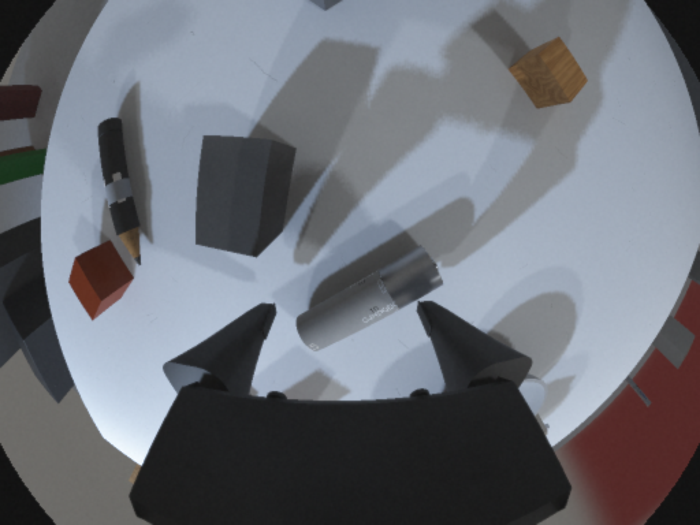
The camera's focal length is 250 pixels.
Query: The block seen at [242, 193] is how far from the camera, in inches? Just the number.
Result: 2.8
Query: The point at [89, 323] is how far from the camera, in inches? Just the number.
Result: 5.7
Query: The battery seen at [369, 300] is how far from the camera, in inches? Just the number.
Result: 4.1
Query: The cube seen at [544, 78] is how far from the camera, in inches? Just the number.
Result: 2.5
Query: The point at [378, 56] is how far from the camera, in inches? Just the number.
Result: 3.2
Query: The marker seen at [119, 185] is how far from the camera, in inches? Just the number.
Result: 3.5
